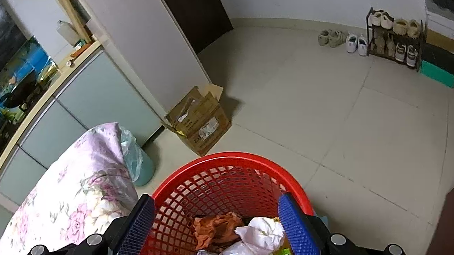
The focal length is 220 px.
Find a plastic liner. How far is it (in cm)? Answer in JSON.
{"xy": [137, 162], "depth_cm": 114.2}
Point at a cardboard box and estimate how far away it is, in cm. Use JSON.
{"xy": [199, 122], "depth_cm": 108.9}
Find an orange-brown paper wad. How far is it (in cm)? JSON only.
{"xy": [215, 227], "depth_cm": 24.8}
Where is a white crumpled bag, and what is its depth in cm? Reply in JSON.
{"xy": [264, 234], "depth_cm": 24.3}
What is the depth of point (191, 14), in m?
1.837
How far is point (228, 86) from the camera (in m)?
1.490
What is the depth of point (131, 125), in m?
1.299
